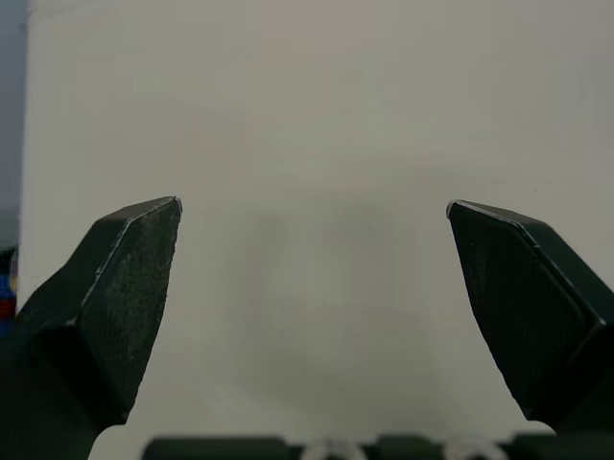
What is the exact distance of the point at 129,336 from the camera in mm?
68

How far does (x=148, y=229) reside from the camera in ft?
0.252

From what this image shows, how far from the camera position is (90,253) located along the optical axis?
6.3cm

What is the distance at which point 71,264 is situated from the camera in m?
0.062

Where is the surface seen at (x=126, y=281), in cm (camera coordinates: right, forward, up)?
(-3.2, 6.7, -0.9)

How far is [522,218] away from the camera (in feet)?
0.246

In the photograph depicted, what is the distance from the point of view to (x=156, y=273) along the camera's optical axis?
0.267 ft

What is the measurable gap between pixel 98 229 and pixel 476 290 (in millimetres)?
80

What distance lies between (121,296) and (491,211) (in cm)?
7.7

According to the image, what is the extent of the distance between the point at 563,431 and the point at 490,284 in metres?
0.028

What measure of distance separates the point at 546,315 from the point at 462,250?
0.101 feet

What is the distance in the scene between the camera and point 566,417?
0.204ft

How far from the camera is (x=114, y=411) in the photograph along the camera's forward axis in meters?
0.065

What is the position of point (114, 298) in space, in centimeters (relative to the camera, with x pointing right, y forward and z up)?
(-3.2, 6.3, -1.2)

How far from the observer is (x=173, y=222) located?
0.311ft

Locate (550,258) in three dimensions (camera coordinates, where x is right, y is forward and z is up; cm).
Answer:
(4.2, 6.4, -0.5)
